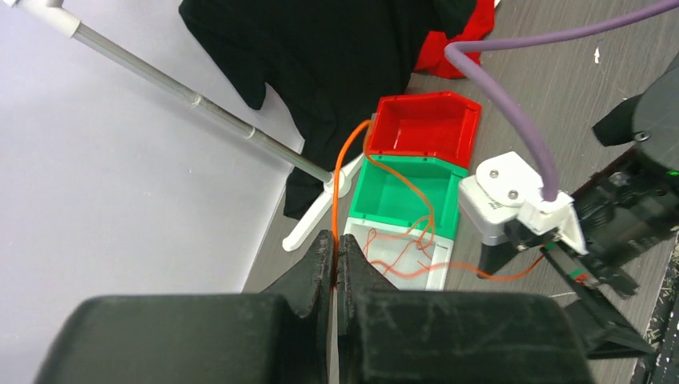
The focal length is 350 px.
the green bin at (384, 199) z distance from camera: 68.6 cm
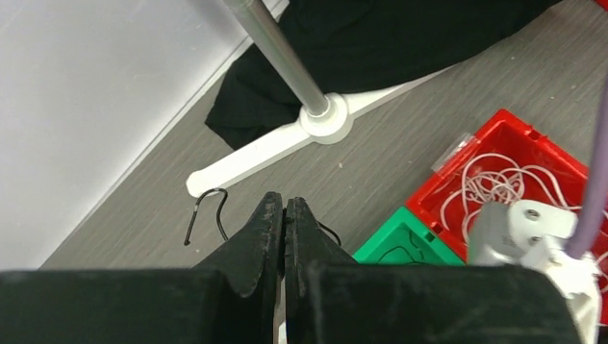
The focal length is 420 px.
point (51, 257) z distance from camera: 57.8 cm
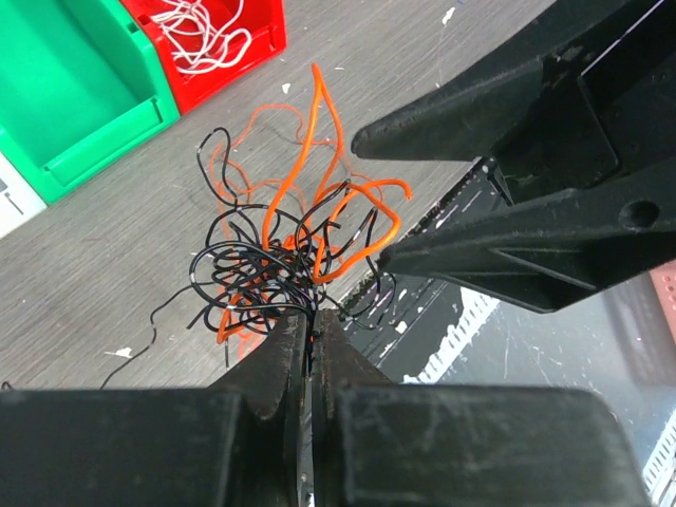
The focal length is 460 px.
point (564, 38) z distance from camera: 15.8 cm
